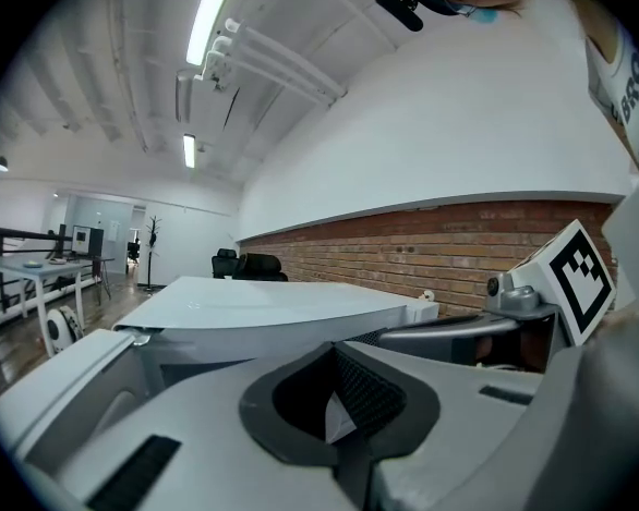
**the spot at (x=381, y=267) or the spot at (x=292, y=151) nearer to camera**
The spot at (x=381, y=267)

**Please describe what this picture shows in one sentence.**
The picture is a wide-angle view of an indoor workspace with white walls, a strip of exposed brick, a white surface, dark chairs and a desk in the background, with pale grey equipment and a black-and-white marker in the foreground.

**Estimate the camera's range to the spot at (x=329, y=118).**
1.44m

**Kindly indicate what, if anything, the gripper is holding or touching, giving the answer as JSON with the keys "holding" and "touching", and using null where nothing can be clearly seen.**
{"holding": null, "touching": null}

**what is distance of the bare brick wall at (x=436, y=246) to the camera**
0.74m

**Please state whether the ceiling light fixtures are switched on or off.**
The ceiling light fixtures are switched on.

